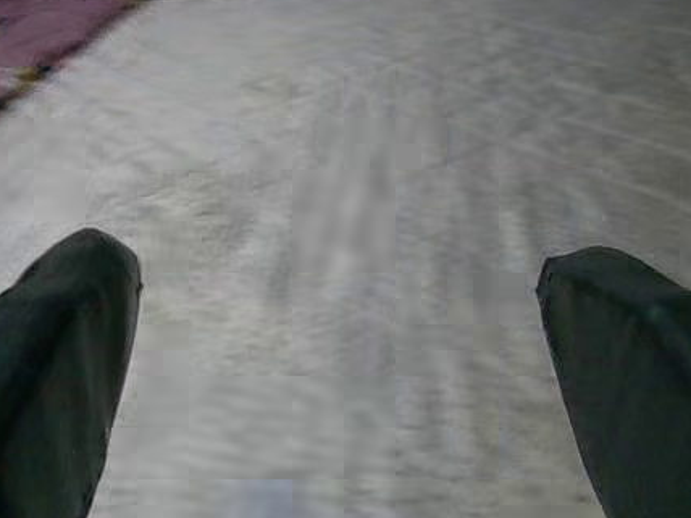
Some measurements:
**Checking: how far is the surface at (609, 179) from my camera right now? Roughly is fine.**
650 mm

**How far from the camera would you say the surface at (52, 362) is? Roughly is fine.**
65 mm

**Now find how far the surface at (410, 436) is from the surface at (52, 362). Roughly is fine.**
368 mm

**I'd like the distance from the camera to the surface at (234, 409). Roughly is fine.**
437 mm

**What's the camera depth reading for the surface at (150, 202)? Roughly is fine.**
666 mm

